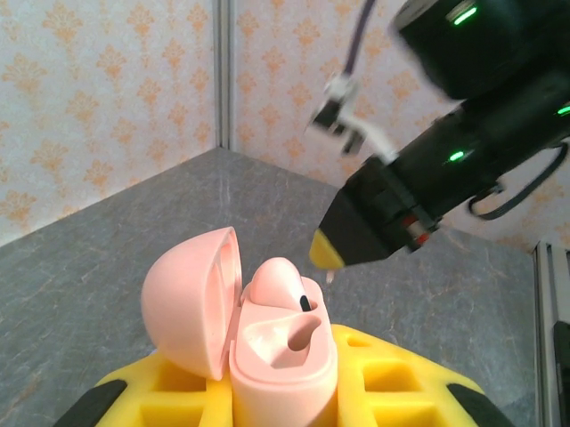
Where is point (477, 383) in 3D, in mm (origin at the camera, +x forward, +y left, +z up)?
(392, -223, -192)

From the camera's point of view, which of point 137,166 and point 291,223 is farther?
point 137,166

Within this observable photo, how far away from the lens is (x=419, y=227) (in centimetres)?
22.1

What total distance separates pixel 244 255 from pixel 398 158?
0.344 m

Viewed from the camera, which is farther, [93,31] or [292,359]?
[93,31]

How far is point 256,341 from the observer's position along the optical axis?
0.225ft

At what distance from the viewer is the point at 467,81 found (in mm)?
193

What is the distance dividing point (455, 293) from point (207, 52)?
0.690 metres

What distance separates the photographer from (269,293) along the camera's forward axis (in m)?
0.081

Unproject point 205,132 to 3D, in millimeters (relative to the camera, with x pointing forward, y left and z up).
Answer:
(863, 186, 203)

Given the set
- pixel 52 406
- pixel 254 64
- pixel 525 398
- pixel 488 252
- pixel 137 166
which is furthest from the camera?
pixel 254 64

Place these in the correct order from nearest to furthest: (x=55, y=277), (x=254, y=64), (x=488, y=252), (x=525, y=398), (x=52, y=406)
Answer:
(x=52, y=406)
(x=525, y=398)
(x=55, y=277)
(x=488, y=252)
(x=254, y=64)

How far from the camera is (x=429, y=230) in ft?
0.730

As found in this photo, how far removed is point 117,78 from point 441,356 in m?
0.666

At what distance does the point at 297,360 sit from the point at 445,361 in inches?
16.61

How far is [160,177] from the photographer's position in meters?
0.728

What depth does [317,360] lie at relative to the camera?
61 mm

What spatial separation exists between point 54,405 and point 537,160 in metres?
0.751

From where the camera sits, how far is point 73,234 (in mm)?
553

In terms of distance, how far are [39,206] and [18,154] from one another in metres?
0.094

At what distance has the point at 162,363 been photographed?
6.8 cm

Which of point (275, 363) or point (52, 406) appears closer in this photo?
point (275, 363)

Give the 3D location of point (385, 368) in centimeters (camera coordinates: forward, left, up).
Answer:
(6.8, -2.0, -3.0)
